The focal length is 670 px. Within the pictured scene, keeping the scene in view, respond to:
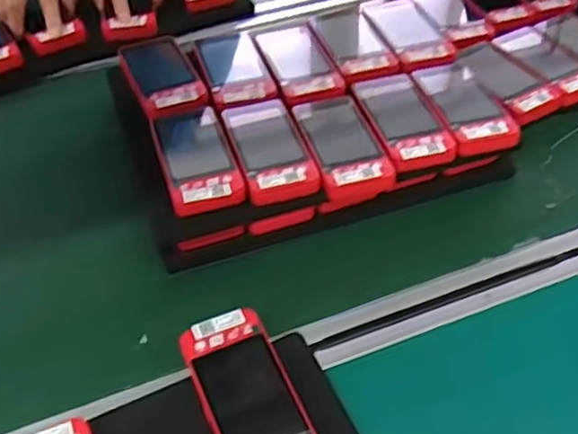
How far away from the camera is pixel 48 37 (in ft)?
2.360

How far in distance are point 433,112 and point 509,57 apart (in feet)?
0.547

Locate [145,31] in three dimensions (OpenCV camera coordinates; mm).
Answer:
(-161, -209, 749)

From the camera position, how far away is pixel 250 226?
22.66 inches

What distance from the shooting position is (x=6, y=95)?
71.9 cm

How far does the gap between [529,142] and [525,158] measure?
1.8 cm

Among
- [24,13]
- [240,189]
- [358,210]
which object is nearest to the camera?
[240,189]

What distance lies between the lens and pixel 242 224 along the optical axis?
1.885 ft

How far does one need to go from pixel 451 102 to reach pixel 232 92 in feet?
0.677

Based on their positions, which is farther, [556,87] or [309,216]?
[556,87]

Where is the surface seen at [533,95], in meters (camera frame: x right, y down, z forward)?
(0.244, -0.121, 0.676)

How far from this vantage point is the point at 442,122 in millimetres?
610

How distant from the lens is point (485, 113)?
2.030ft

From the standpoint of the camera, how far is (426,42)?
2.239 feet

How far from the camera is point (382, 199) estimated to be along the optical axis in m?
0.632

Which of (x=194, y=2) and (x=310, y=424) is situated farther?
(x=194, y=2)

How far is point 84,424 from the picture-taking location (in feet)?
1.481

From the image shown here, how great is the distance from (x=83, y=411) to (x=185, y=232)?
172 millimetres

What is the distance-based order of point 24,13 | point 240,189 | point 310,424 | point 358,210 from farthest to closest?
point 24,13, point 358,210, point 240,189, point 310,424

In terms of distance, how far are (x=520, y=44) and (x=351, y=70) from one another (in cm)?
22.4

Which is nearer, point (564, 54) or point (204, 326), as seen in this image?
point (204, 326)

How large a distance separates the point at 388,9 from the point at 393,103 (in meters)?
0.150

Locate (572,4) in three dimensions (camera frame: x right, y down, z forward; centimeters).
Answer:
(32.4, -24.3, 77.6)
